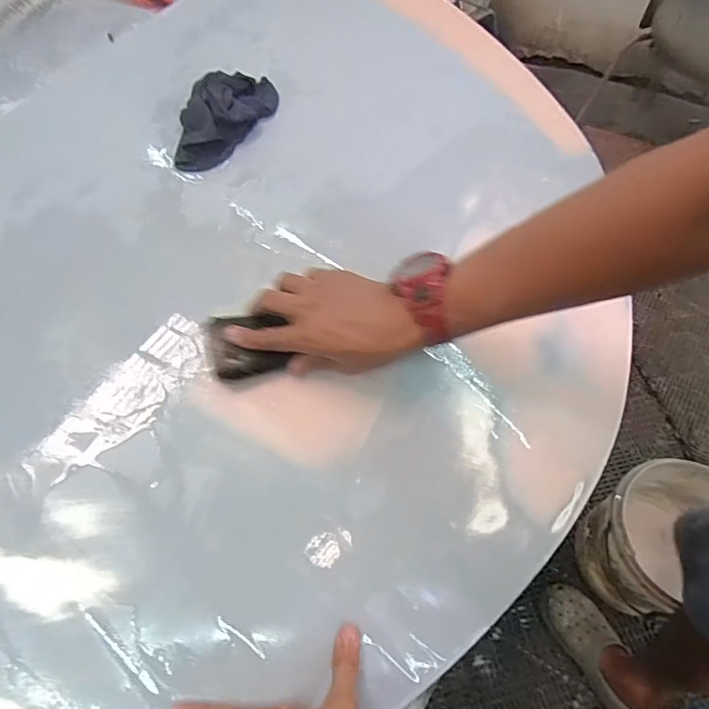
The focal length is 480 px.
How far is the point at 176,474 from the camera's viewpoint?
1.454ft

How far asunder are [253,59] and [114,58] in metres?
0.184

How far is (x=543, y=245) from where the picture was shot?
34.2 cm

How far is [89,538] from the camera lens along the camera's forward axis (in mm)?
413

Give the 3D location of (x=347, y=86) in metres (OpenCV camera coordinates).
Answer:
(-0.010, -0.380, 0.681)

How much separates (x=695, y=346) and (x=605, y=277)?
1.453 metres

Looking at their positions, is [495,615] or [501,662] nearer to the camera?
[495,615]

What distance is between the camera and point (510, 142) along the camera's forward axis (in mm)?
732

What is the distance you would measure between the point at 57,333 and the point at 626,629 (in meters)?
1.247

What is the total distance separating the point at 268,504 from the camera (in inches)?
17.91

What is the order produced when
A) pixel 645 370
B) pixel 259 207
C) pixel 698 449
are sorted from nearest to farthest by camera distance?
pixel 259 207, pixel 698 449, pixel 645 370

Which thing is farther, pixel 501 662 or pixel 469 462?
pixel 501 662

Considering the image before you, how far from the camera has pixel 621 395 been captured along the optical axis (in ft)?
1.888

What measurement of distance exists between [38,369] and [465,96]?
68.5 centimetres

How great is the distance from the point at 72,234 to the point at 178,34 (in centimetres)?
36.5

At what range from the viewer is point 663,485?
109.3 cm

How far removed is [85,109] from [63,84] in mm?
48

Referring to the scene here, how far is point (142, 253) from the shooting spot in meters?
0.513

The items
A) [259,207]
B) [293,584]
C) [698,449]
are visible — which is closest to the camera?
[293,584]

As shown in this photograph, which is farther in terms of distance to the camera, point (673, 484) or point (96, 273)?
point (673, 484)

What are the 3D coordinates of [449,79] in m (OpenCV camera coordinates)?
(0.146, -0.425, 0.742)

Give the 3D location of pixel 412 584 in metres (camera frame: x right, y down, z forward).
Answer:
(0.056, 0.224, 0.469)

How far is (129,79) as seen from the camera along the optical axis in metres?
0.640
